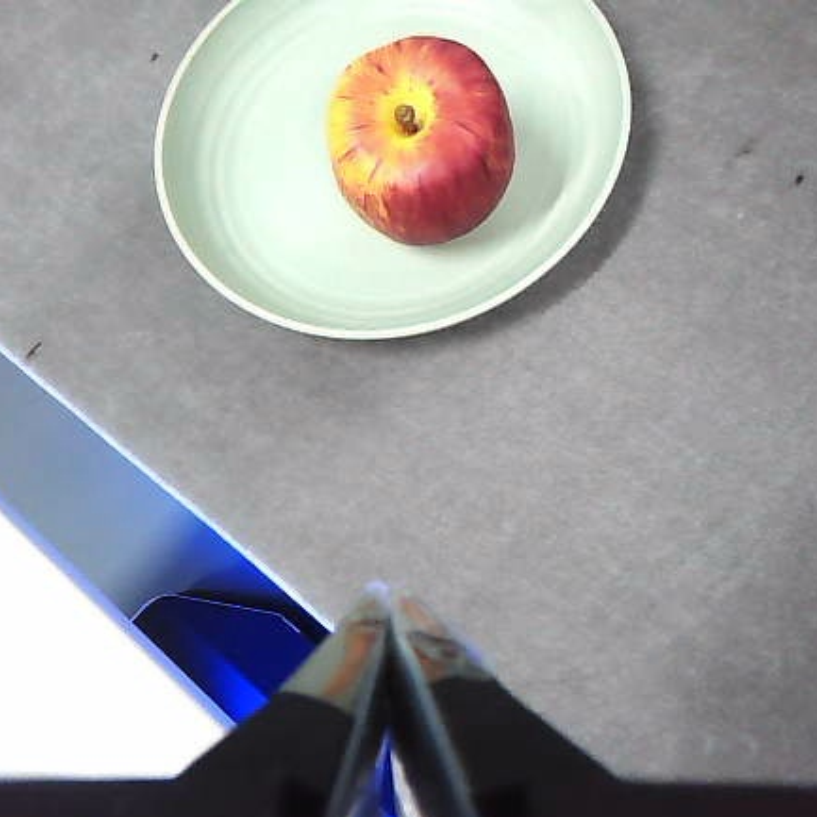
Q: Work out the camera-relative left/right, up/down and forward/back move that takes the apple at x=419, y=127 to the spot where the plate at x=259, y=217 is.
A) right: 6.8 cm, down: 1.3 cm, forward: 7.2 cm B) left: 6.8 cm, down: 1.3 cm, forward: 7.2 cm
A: B) left: 6.8 cm, down: 1.3 cm, forward: 7.2 cm
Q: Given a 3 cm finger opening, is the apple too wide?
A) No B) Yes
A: B) Yes
